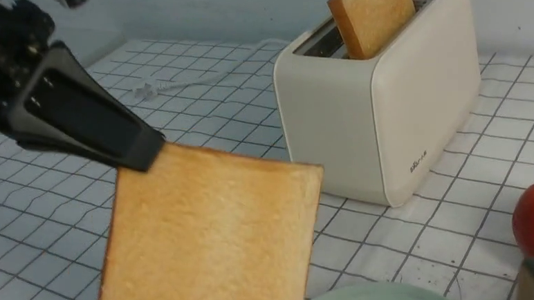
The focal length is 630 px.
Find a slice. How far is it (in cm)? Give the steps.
Location: (209, 248)
Endpoints: (108, 243), (308, 269)
Span in pixels = sqrt((308 - 108)^2 + (269 - 243)^2) = 202 px
Real span: about 11.1 cm
Depth = focal length * real span / span in pixels = 630 * 11.1 / 202 = 34.6 cm
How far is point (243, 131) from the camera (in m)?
0.834
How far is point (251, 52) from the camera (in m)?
1.052
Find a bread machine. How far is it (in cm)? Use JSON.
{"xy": [375, 111], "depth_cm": 53.0}
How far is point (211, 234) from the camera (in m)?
0.350
